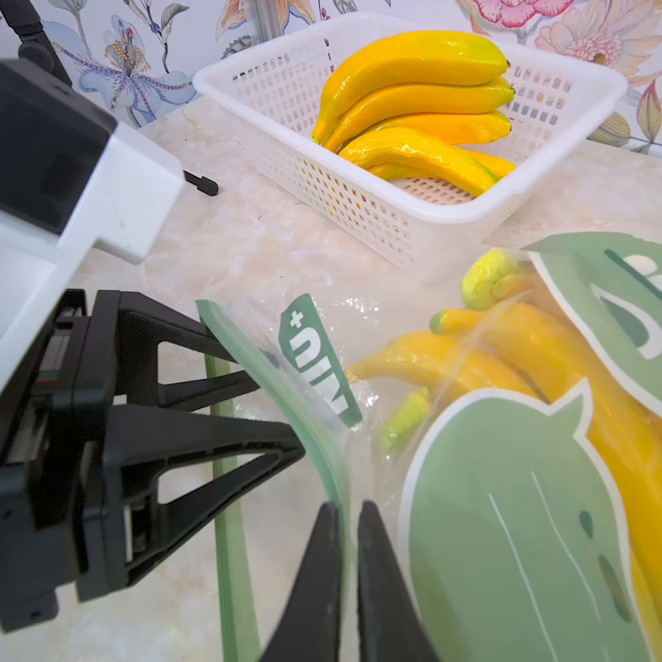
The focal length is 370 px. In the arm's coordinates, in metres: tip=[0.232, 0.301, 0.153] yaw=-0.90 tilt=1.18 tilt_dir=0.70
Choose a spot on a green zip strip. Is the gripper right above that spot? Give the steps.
Green zip strip: at (240, 635)
Where the gripper would land: (357, 528)
Offset right in the picture ≈ -0.071 m
Offset up in the picture ≈ -0.014 m
Picture right, in the arm's axes = (cos(yaw), sin(yaw)) = (cos(-0.90), sin(-0.90)) = (0.622, -0.783)
Picture up, in the arm's axes = (-sin(yaw), cos(yaw)) = (0.783, 0.622)
Move = offset right · picture right + offset up · picture up = -0.071 · (0.622, -0.783) + (-0.014) · (0.783, 0.622) = (-0.055, 0.047) m
Target = tip + move = (0.232, 0.301) + (-0.055, 0.047) = (0.177, 0.348) m
Distance to move = √((-0.055)² + 0.047²) = 0.072 m
Lined up (within 0.02 m)? 0.072 ≥ 0.02, so no
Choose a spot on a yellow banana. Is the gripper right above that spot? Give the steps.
Yellow banana: at (449, 58)
Where the gripper would land: (357, 528)
Offset right in the picture ≈ 0.080 m
Offset up in the picture ≈ 0.349 m
Picture right, in the arm's axes = (cos(yaw), sin(yaw)) = (cos(-0.90), sin(-0.90)) = (0.622, -0.783)
Picture up, in the arm's axes = (-sin(yaw), cos(yaw)) = (0.783, 0.622)
Move = offset right · picture right + offset up · picture up = 0.080 · (0.622, -0.783) + 0.349 · (0.783, 0.622) = (0.323, 0.154) m
Target = tip + move = (0.232, 0.301) + (0.323, 0.154) = (0.555, 0.455) m
Distance to move = √(0.323² + 0.154²) = 0.358 m
Lined up (within 0.02 m)? 0.358 ≥ 0.02, so no
